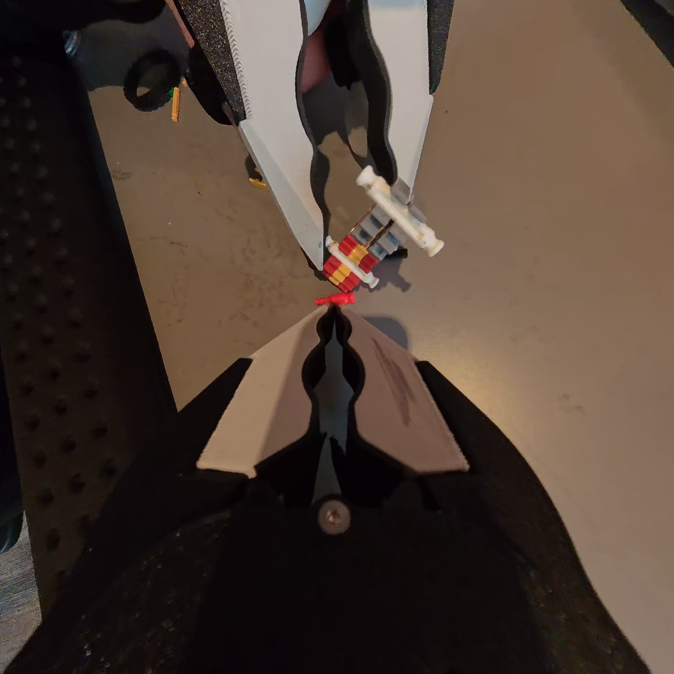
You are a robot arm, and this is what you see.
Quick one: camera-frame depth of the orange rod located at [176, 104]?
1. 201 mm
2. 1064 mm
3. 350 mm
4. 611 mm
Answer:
1
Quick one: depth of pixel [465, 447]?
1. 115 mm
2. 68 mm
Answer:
2
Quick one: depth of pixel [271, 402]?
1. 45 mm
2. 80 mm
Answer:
2
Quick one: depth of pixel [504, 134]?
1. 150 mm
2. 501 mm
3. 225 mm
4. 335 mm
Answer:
1
